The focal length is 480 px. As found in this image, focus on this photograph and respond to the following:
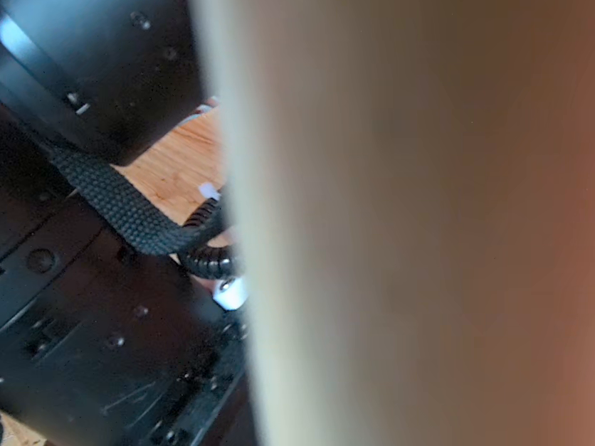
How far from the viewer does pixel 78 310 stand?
152 millimetres

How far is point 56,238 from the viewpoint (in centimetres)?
15.2

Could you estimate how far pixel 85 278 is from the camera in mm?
154

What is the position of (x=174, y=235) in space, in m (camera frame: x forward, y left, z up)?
(0.168, 0.036, -0.003)

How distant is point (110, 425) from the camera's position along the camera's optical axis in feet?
0.516

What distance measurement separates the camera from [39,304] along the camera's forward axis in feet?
0.485

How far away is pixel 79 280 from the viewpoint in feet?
0.501

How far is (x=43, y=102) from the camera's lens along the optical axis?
5.12 inches

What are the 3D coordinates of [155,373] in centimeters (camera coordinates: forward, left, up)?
(16.0, 3.9, -4.1)

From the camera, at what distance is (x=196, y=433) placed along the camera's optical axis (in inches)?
5.78

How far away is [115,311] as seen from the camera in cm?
15.7
